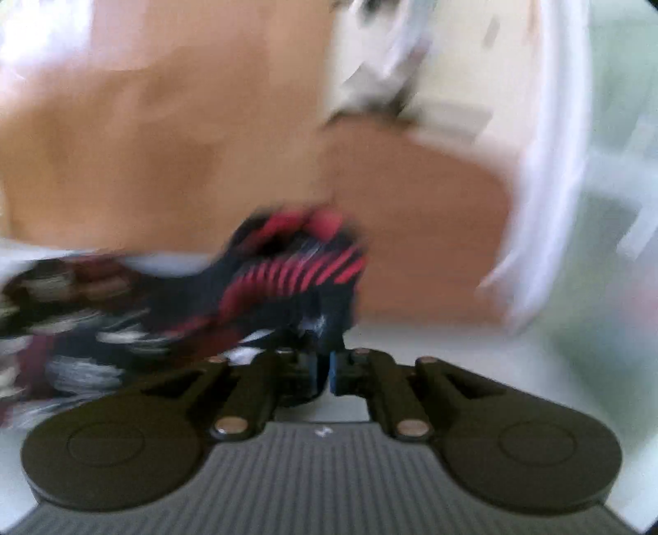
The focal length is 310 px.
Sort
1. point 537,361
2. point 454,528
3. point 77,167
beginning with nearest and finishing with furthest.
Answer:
point 454,528, point 537,361, point 77,167

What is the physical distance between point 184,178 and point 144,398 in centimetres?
46.1

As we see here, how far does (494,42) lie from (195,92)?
0.457 m

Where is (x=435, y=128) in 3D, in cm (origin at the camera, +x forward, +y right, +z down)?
(38.4, 14.9, -21.6)

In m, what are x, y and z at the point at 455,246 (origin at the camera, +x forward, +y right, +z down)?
(0.443, 0.190, -0.050)

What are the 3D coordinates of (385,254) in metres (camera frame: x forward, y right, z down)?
(0.457, 0.080, -0.038)

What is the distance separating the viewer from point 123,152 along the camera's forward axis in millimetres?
410

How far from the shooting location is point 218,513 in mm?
35

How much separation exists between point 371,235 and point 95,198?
1.707 ft

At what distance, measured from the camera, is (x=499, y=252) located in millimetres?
442

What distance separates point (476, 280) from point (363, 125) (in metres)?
0.298

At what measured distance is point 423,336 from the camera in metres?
0.340

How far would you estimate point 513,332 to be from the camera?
1.189 feet

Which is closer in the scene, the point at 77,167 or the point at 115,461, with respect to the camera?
the point at 115,461

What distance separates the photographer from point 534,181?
370mm

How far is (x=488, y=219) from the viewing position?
421 mm

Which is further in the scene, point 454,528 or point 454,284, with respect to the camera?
point 454,284

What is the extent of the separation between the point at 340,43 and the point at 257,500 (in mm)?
474

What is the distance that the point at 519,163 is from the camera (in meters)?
0.383

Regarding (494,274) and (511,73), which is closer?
(511,73)

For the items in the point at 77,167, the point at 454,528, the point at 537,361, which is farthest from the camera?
the point at 77,167

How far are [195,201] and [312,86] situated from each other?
0.256 metres

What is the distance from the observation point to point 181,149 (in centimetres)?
41.3
